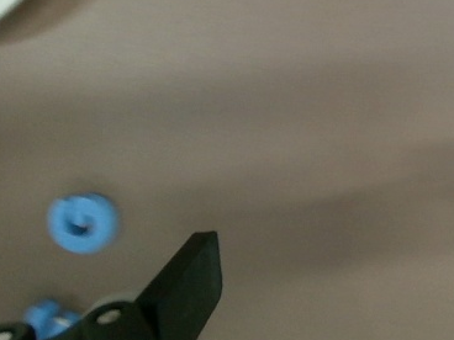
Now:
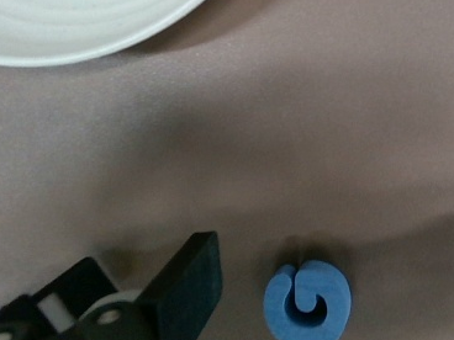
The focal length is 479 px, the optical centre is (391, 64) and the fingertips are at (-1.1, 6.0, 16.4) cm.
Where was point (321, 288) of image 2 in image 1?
[93, 212]
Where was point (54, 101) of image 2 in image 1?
out of view
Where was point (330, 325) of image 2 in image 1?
[95, 236]
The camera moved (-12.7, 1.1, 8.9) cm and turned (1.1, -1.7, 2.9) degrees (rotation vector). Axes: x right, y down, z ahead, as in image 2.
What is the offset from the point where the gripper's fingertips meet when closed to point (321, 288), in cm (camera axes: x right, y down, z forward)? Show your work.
Same point in image 1: (93, 212)
Lens distortion: small
With the camera's turn undone = (93, 212) rotated by (-1.1, 1.7, -2.9) degrees = (118, 234)
Parallax in x = 118 - 321 = -203 px
Pixels from centre = 118 - 391 = -273 px
Depth = (focal length * move right - pixels from centre * move ahead) / parallax = (479 * (-12.7) - (-273) * 8.9) / (-203) = (-6083.3 - (-2429.7)) / (-203) = -3653.6 / (-203) = 18.0 cm
Right of the camera = (x - centre x) * depth / focal length = (321 - 391) * 18.0 / 479 = -2.6 cm
Down from the camera = (y - centre y) * depth / focal length = (288 - 64) * 18.0 / 479 = 8.4 cm
From the fingertips = (right, down, depth) - fingertips = (-2.6, 8.4, 18.0) - (-1.1, 6.0, 16.4) = (-1.5, 2.4, 1.6) cm
If I closed now, would that point be between the fingertips? no
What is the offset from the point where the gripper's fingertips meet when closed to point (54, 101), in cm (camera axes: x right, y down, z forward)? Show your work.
Same point in image 1: out of view, so can't triangulate
Depth: about 18.6 cm
Right of the camera = (x - centre x) * depth / focal length = (54 - 391) * 18.6 / 479 = -13.1 cm
Down from the camera = (y - centre y) * depth / focal length = (101 - 64) * 18.6 / 479 = 1.4 cm
From the fingertips = (right, down, depth) - fingertips = (-13.1, 1.4, 18.6) - (-1.1, 6.0, 16.4) = (-12.0, -4.6, 2.2) cm
If I closed now, would that point be between the fingertips? no
